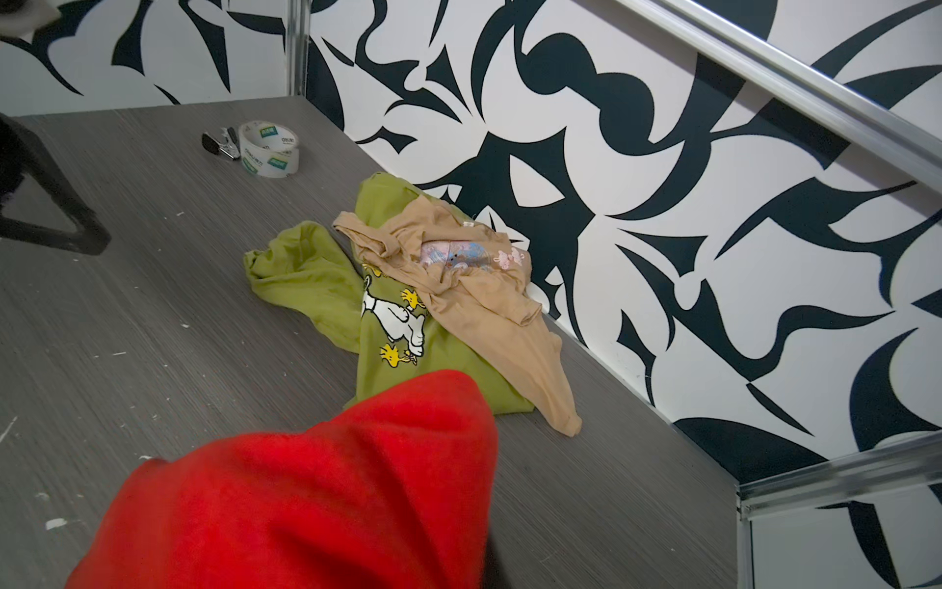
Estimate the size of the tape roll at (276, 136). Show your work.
True size ≈ 10.1 cm
Edge pixels: (268, 121), (268, 177)
Size in pixels = 177 − 121 = 56 px
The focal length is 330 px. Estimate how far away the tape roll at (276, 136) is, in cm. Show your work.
Depth = focal length × true size ÷ size in pixels = 330 × 10.1 ÷ 56 = 59.5 cm
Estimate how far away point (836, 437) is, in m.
0.470
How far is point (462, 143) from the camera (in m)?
0.622
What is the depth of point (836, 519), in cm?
45.8
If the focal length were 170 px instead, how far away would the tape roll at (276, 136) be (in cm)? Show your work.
Depth = focal length × true size ÷ size in pixels = 170 × 10.1 ÷ 56 = 30.7 cm
